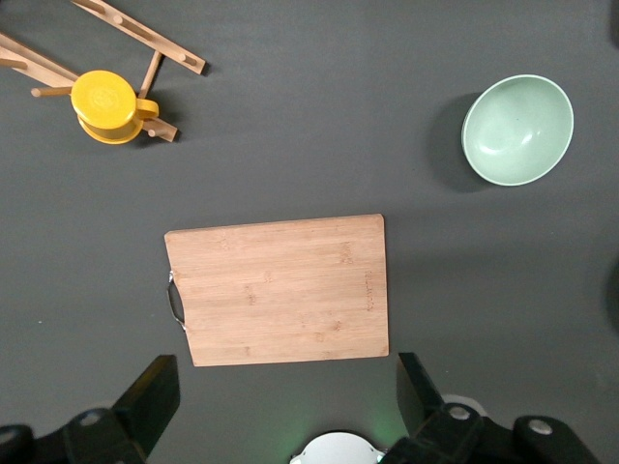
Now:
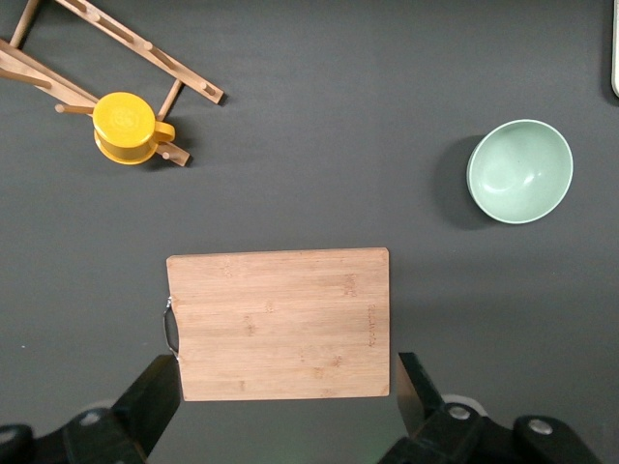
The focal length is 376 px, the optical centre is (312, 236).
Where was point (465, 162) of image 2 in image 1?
[460, 123]
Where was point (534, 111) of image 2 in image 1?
[535, 63]
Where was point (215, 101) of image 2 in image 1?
[197, 72]
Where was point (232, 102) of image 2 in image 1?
[216, 72]
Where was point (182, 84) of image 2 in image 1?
[162, 55]
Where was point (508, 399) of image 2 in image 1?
[505, 355]
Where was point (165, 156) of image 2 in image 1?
[151, 133]
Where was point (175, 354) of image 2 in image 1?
[182, 324]
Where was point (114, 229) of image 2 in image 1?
[111, 208]
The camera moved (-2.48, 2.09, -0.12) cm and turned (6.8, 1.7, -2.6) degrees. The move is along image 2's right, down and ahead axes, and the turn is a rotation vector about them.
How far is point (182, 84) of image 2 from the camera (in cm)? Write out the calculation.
Same point in image 1: (162, 55)
Lens distortion: small
Without the rotation = (162, 55) rotated by (-6.8, -1.7, 2.6) degrees = (164, 99)
Shift in x = 164 − 182 = -18 px
Pixels from centre = 164 − 312 = -148 px
Depth = (focal length × move right − pixels from centre × move ahead) / shift = (376 × (-2.48) − (-148) × (-0.12)) / (-18) = (-932.48 − 17.76) / (-18) = -950.24 / (-18) = 52.8 cm
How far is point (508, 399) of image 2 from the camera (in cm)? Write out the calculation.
Same point in image 1: (505, 355)
Lens distortion: small
Without the rotation = (505, 355) rotated by (-6.8, -1.7, 2.6) degrees = (493, 413)
Shift in x = 493 − 508 = -15 px
Pixels from centre = 493 − 312 = 181 px
Depth = (focal length × move right − pixels from centre × move ahead) / shift = (376 × (-2.48) − 181 × (-0.12)) / (-15) = (-932.48 − (-21.72)) / (-15) = -910.76 / (-15) = 60.7 cm
